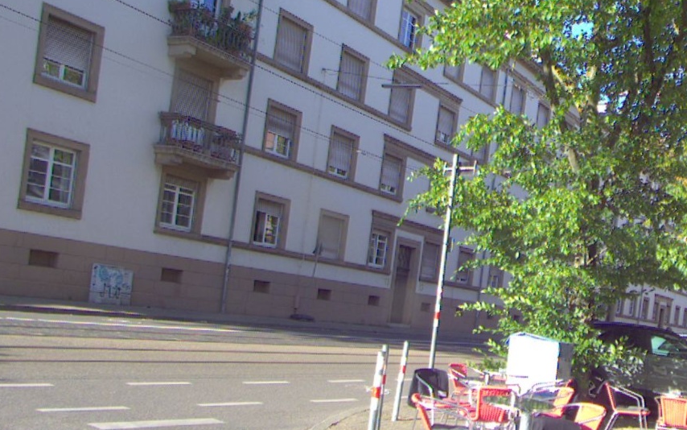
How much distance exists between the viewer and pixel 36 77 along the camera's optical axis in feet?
76.2

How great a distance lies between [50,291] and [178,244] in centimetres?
442

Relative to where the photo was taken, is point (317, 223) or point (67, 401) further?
point (317, 223)

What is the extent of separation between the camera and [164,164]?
25.9m

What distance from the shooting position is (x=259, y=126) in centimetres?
2945

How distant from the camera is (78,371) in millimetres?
11176

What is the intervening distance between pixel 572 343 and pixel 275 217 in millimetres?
20337

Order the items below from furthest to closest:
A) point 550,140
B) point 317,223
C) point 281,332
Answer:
point 317,223, point 281,332, point 550,140

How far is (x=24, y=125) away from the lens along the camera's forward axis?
23.1 meters

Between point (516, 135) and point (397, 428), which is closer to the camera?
point (397, 428)

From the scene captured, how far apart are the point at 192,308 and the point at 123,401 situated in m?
18.1

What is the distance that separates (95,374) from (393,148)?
25616 millimetres

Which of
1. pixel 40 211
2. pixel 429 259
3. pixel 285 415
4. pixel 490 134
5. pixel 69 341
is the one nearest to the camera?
pixel 285 415

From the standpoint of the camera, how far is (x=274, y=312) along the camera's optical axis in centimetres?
3035

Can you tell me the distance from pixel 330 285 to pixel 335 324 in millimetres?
1602

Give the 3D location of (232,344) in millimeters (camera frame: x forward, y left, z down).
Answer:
(18241, 2395, 2793)

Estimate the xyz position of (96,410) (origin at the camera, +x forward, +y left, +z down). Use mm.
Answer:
(8642, 2493, 1956)

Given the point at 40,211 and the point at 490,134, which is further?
the point at 40,211

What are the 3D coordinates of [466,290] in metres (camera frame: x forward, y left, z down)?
(41.29, -6.44, 3.75)

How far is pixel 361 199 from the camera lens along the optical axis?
34.1 metres

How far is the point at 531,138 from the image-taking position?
10.8 metres

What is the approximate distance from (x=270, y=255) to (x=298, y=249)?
1.44 m

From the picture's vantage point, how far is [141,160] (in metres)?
25.8
